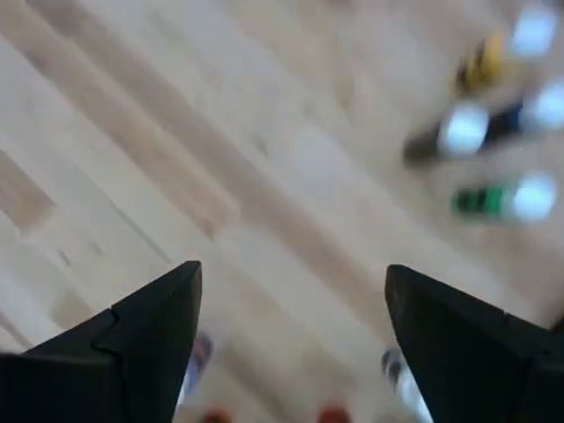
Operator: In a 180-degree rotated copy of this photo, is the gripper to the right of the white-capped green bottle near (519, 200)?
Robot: Yes
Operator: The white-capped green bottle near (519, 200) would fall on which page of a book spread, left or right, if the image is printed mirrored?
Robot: Left
